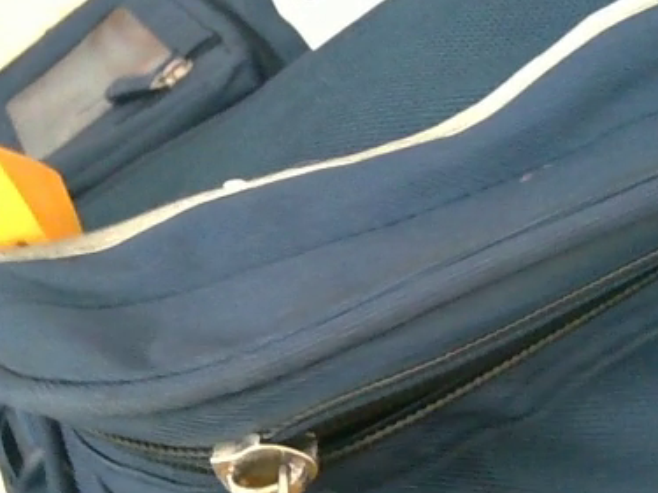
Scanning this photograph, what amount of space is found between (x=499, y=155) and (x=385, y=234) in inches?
1.02

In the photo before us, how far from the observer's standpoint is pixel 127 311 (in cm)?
11.8

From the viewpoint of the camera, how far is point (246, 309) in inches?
4.41

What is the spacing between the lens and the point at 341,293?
0.110 meters

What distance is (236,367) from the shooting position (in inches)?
4.08

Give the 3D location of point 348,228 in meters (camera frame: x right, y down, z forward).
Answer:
(0.003, -0.003, 0.119)

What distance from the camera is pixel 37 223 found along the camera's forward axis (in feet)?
0.435

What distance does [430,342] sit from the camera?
113 millimetres

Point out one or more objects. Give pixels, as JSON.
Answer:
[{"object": "backpack", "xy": [527, 214]}]

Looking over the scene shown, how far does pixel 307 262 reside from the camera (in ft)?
0.381

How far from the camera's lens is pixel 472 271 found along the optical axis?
112 millimetres

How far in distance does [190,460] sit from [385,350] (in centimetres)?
3.6

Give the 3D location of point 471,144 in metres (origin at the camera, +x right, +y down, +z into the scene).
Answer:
(0.025, -0.018, 0.125)
